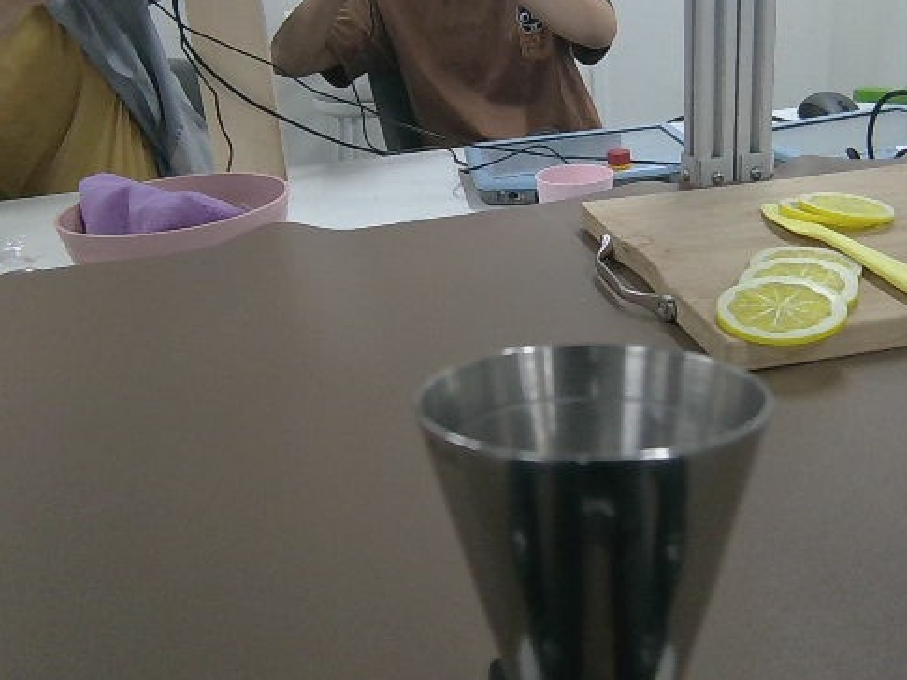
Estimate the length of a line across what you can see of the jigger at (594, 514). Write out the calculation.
Actual size ≈ 5.4 cm
Endpoints: (451, 514), (734, 514)
Size in pixels = 734 - 451 = 283 px
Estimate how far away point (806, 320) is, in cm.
39.5
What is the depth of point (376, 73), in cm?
164.7
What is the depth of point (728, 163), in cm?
66.5
